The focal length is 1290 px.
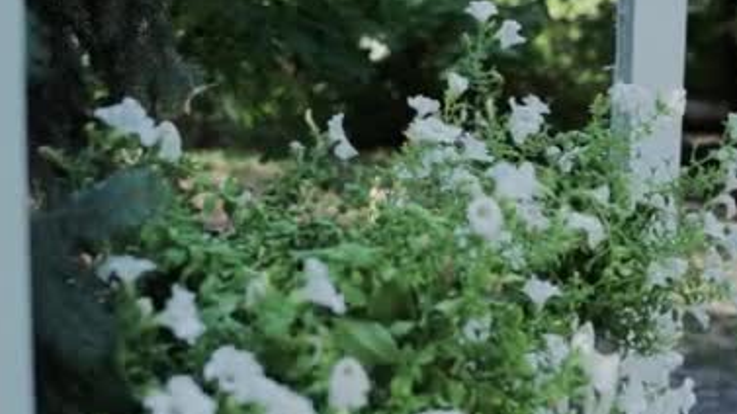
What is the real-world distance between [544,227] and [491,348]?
1.02ft

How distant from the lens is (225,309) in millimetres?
1375

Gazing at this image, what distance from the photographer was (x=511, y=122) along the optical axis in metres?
2.05

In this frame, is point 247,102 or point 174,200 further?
point 247,102

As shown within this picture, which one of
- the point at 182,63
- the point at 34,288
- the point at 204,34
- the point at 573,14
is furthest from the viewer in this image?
the point at 573,14

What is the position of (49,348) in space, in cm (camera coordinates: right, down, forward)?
(-31, 14, 125)

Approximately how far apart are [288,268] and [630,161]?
871mm

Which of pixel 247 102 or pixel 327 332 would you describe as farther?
pixel 247 102

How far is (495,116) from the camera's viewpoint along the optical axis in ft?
6.87

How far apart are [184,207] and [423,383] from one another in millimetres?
380

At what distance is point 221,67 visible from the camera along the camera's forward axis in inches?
158

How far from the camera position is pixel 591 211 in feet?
6.45

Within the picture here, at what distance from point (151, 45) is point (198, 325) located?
1070 millimetres

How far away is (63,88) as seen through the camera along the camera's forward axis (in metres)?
2.06

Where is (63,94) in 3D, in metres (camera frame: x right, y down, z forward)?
(-0.49, -0.18, 2.07)

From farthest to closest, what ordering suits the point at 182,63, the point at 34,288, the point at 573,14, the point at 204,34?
the point at 573,14 → the point at 204,34 → the point at 182,63 → the point at 34,288

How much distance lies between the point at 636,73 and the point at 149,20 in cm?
86

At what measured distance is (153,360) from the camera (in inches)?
52.9

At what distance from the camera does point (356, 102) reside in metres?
8.02

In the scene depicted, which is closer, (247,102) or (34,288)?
(34,288)

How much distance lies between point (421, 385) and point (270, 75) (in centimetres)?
284

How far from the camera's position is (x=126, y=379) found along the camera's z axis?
129 cm

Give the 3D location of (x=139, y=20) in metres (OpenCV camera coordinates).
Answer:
(-0.39, -0.32, 2.21)
